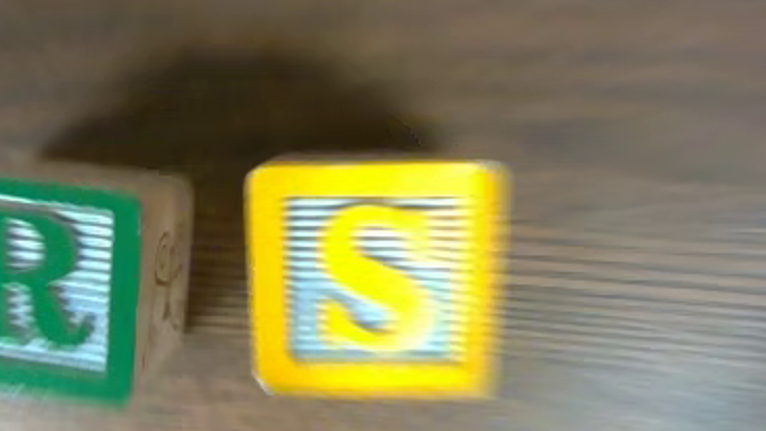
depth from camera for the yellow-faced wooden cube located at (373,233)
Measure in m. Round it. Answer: 0.08 m.
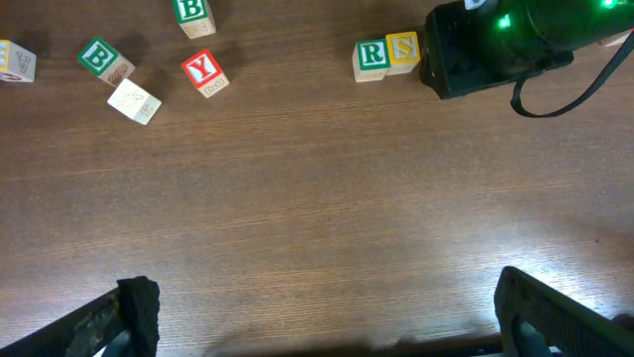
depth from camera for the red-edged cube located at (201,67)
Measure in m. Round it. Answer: 0.31 m.
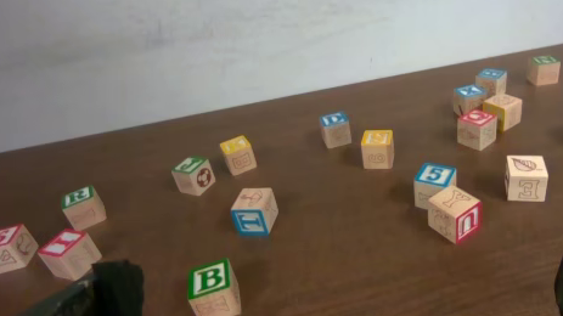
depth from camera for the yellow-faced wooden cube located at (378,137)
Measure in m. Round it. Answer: 0.42 m.
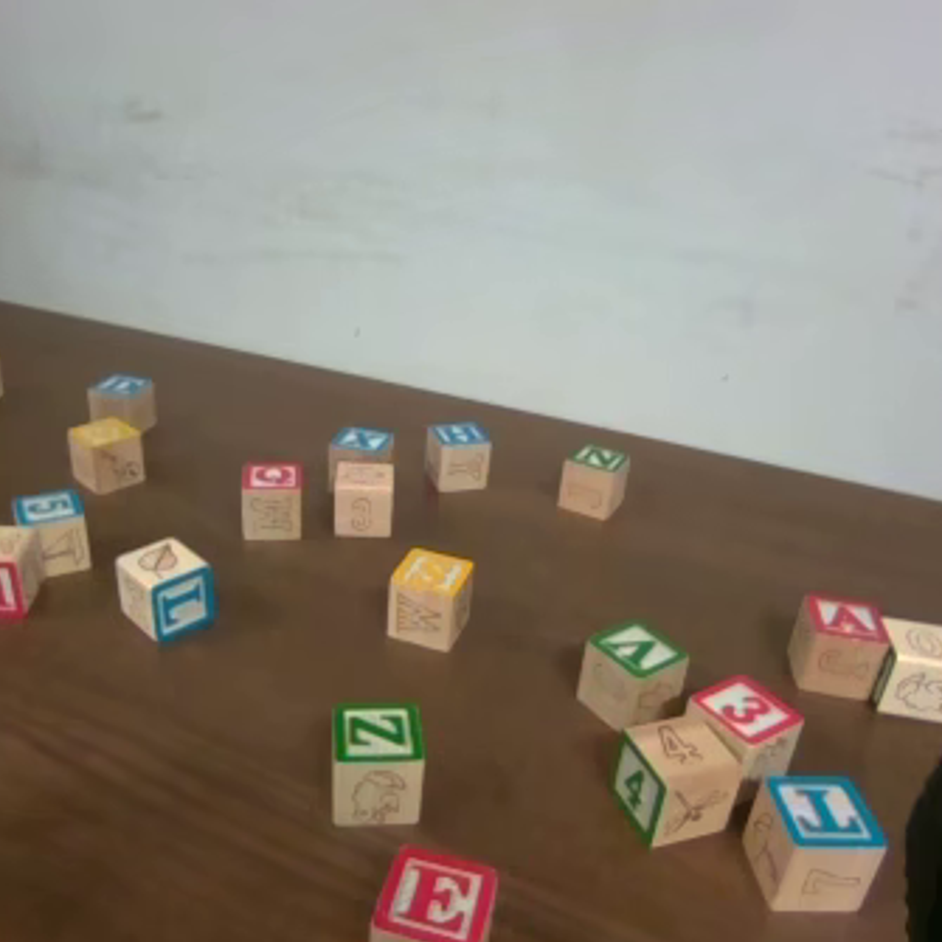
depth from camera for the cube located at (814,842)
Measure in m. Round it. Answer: 0.28 m.
